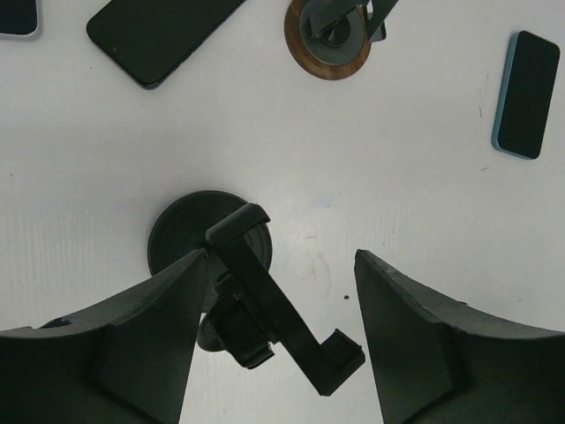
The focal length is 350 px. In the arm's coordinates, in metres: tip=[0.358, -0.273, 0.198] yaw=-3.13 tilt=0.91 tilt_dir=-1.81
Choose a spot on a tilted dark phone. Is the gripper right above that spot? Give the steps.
Tilted dark phone: at (163, 35)
Going straight down, the gripper lands at: (225, 232)
Gap right in the picture ≈ -0.054 m
Gap up in the picture ≈ 0.174 m
Picture right, in the arm's axes = (cos(yaw), sin(yaw)) = (cos(-3.13), sin(-3.13)) = (-1.000, -0.012)
Picture up, in the arm's axes = (-sin(yaw), cos(yaw)) = (0.012, -1.000)
Move = gap right × picture right + gap up × picture up = -0.054 × (-1.000, -0.012) + 0.174 × (0.012, -1.000) = (0.056, -0.173) m
Goal = tip + move = (0.358, -0.273) + (0.056, -0.173) = (0.414, -0.446) m
Length of the move = √(0.056² + (-0.173)²) = 0.182 m
Lined up (within 0.02 m)? 0.182 ≥ 0.02, so no
